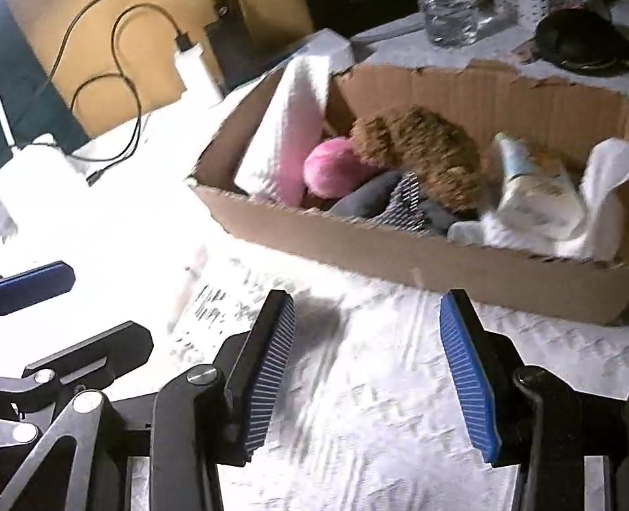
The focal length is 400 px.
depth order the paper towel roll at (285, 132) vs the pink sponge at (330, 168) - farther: the paper towel roll
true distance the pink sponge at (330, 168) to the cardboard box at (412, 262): 69 mm
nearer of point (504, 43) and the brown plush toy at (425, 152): the brown plush toy at (425, 152)
